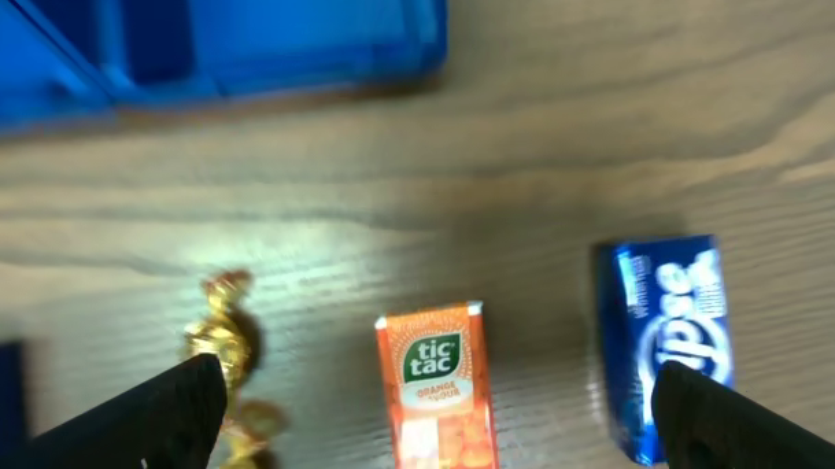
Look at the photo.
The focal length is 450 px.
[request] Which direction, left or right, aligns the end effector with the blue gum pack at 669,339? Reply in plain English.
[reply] Pretty sure it's right.
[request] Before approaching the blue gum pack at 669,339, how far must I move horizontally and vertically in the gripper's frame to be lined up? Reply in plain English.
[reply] Move the gripper 78 mm right and 27 mm down.
